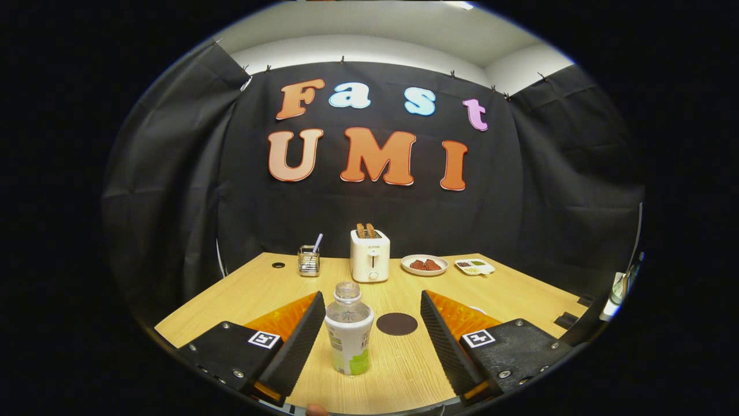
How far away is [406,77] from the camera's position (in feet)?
2.704

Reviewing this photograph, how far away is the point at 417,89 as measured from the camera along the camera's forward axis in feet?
2.741

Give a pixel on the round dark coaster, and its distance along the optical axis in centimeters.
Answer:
[396, 323], 33.7 centimeters

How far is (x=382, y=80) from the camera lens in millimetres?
812

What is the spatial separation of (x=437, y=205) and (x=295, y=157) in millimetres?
731

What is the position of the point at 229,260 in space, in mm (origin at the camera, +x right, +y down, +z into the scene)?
(-752, 266, 745)

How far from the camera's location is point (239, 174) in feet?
2.528

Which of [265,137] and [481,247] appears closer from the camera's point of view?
[265,137]

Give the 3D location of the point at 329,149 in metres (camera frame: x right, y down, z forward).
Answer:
(-0.205, -0.351, 0.810)

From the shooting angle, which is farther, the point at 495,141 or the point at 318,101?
the point at 495,141

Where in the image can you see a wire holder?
(308, 260)

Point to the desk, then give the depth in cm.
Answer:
[519, 289], 41.2 cm

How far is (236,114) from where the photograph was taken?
73.3 centimetres

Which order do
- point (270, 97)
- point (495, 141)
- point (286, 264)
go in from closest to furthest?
point (286, 264) → point (270, 97) → point (495, 141)

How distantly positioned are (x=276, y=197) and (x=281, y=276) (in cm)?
45.0

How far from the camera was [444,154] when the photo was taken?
86.5cm

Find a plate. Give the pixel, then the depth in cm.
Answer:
(424, 264), 67.5 cm

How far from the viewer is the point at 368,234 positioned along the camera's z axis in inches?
25.99

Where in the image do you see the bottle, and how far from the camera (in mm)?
(349, 328), 167 mm

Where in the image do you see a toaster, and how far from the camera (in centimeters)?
(370,256), 54.4 centimeters

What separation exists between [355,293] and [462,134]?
105.0cm

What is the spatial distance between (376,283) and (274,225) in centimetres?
58.4

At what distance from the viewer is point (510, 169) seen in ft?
2.993
